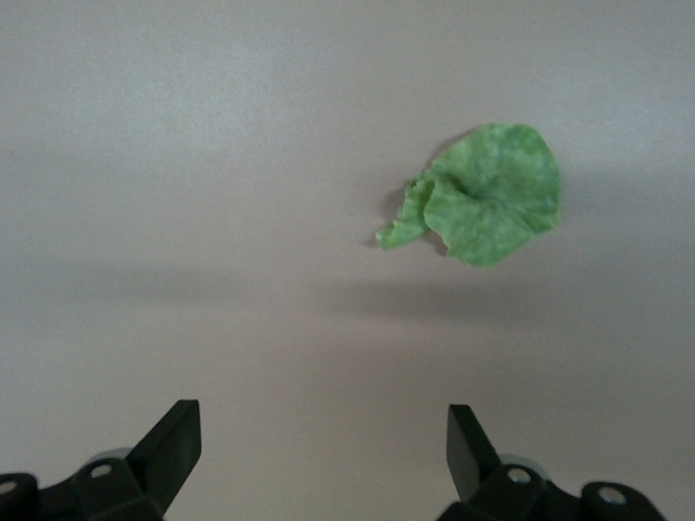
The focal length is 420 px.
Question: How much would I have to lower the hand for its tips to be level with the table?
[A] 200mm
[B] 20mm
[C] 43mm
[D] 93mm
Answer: A

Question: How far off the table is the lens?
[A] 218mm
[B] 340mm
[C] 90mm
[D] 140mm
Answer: B

